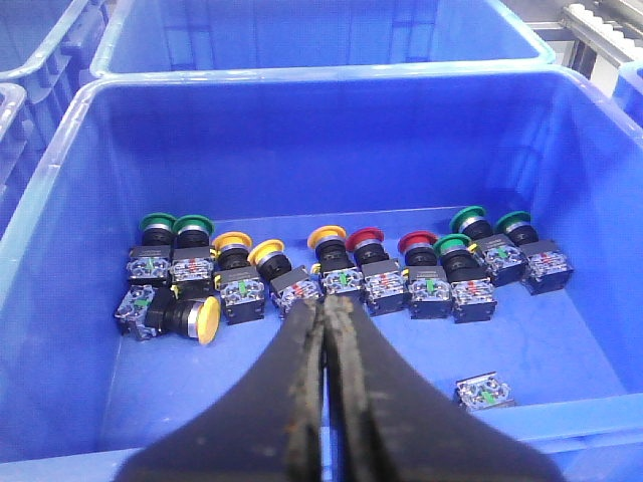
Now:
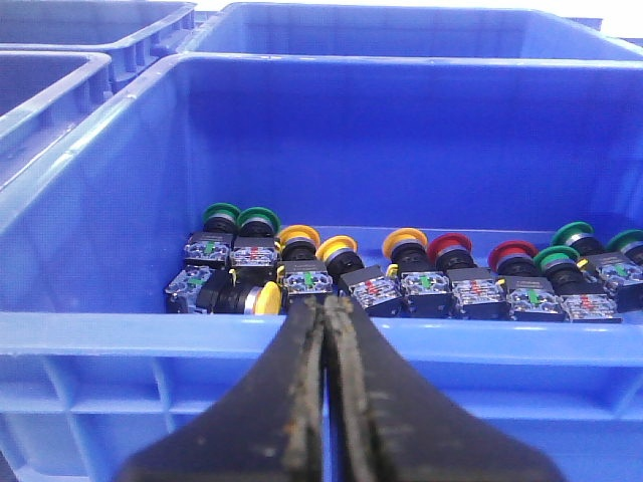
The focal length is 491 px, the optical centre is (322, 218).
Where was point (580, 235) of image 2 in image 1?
[474, 218]
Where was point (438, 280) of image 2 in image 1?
[354, 276]
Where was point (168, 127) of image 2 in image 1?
[94, 165]
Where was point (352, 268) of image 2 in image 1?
[280, 272]
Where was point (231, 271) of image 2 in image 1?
[173, 288]
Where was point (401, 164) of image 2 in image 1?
[320, 163]
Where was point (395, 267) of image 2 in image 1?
[318, 266]
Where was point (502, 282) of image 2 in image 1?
[406, 273]
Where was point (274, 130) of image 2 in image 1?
[198, 143]
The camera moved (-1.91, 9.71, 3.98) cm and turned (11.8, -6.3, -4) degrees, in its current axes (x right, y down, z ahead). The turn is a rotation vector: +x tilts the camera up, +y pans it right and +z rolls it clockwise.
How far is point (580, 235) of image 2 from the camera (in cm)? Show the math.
Same point in image 1: (474, 218)
Lens distortion: small
With the camera's turn undone = (474, 218) rotated by (-11.8, 6.3, 4) degrees = (536, 336)
Disparity in y = 336 - 235 = 101 px
Pixels from centre = 336 - 218 = 118 px
Depth = (focal length · move down - pixels from centre · move ahead) / disparity = (491 · 9.71 - 118 · 3.98) / 101 = (4767.61 - 469.64) / 101 = 4297.97 / 101 = 42.6 cm
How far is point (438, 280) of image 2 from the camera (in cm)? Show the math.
Same point in image 1: (354, 276)
Lens distortion: small
With the camera's turn undone = (354, 276) rotated by (-11.8, 6.3, 4) degrees = (404, 388)
Disparity in y = 388 - 280 = 108 px
Pixels from centre = 388 - 218 = 170 px
Depth = (focal length · move down - pixels from centre · move ahead) / disparity = (491 · 9.71 - 170 · 3.98) / 108 = (4767.61 - 676.6) / 108 = 4091.01 / 108 = 37.9 cm
